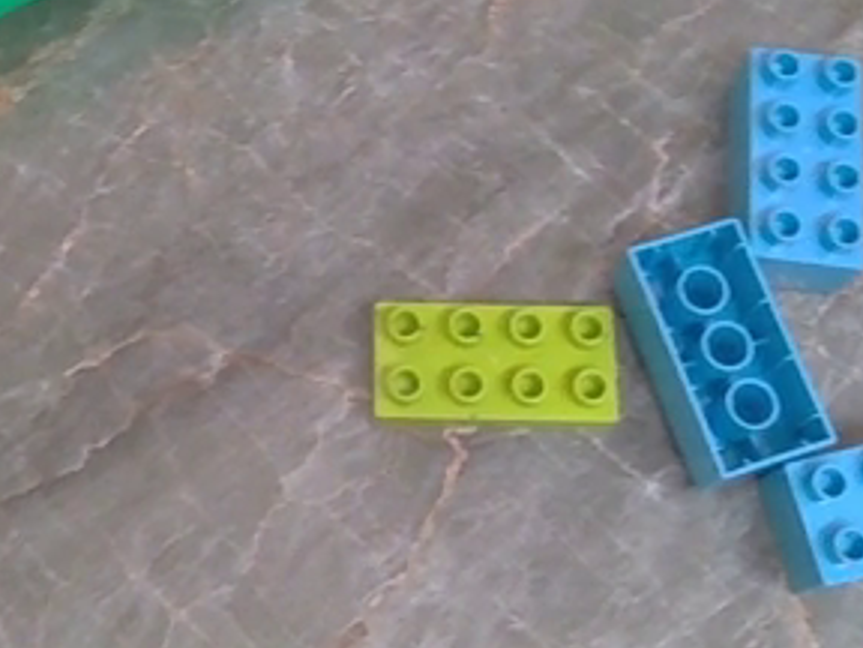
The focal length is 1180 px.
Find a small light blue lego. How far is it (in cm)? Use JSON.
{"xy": [801, 136], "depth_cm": 32.2}
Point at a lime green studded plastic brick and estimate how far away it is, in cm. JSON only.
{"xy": [453, 361], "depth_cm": 30.9}
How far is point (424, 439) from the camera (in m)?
0.31
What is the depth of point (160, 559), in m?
0.30
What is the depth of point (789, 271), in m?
0.32
